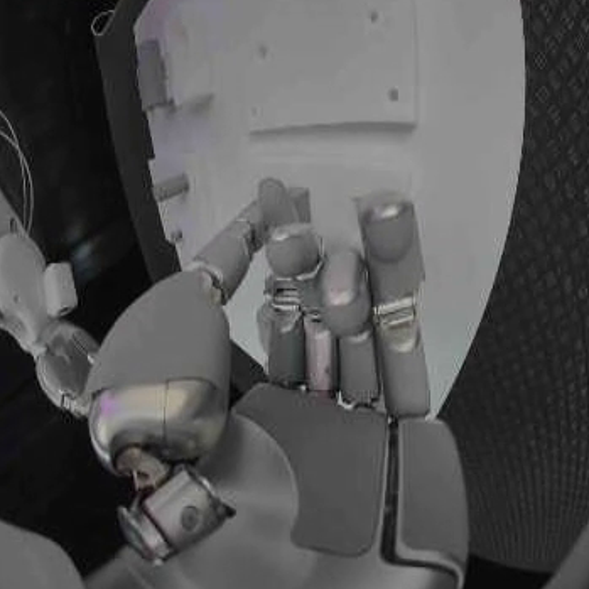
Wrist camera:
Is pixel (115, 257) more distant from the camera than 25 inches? yes
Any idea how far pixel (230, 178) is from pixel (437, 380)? About 8.0 inches, straight-line.
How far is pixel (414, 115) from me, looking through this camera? It's roughly 3.2 inches from the lens.
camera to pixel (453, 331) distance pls Maybe 4.8 inches.
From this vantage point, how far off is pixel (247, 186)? 6.6 inches.
